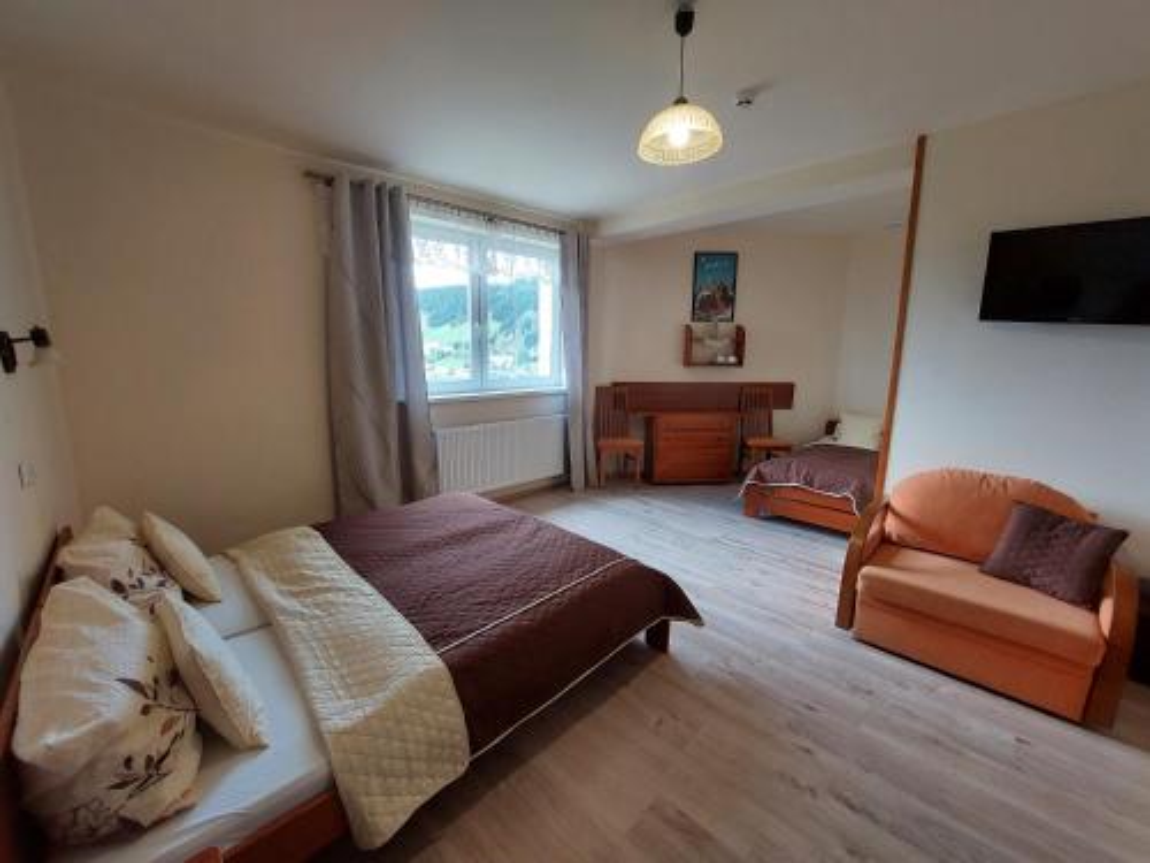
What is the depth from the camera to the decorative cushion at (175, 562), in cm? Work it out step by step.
Opposite edges: (141, 514), (220, 601)
Physical size parallel to the image plane ≈ 42.3 cm
Size in the image = sqrt((220 - 141)^2 + (601 - 514)^2) = 118 px
Focal length ≈ 480 px
Depth = focal length * physical size / size in the image = 480 * 42.3 / 118 = 172.1 cm
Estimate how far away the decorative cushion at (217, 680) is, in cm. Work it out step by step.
Opposite edges: (170, 590), (250, 750)
Physical size parallel to the image plane ≈ 43.4 cm
Size in the image = sqrt((250 - 170)^2 + (750 - 590)^2) = 179 px
Depth = focal length * physical size / size in the image = 480 * 43.4 / 179 = 116.4 cm
